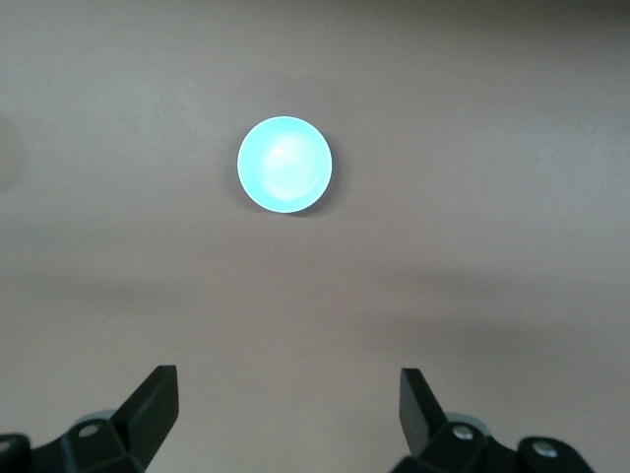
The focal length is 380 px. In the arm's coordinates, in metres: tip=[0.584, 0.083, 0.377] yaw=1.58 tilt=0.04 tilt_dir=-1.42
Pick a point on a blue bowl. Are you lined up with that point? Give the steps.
Blue bowl: at (285, 164)
Where the gripper would land: (317, 247)
Gap right in the picture ≈ -0.040 m
Gap up in the picture ≈ 0.116 m
Picture right, in the arm's axes = (cos(yaw), sin(yaw)) = (cos(1.58), sin(1.58)) = (-0.009, 1.000)
Picture up, in the arm's axes = (-sin(yaw), cos(yaw)) = (-1.000, -0.009)
Move = gap right · picture right + gap up · picture up = -0.040 · (-0.009, 1.000) + 0.116 · (-1.000, -0.009) = (-0.116, -0.041) m
Goal = tip + move = (0.584, 0.083) + (-0.116, -0.041) = (0.468, 0.042) m
Distance to move = √((-0.116)² + (-0.041)²) = 0.123 m
Lined up (within 0.02 m)? 0.123 ≥ 0.02, so no
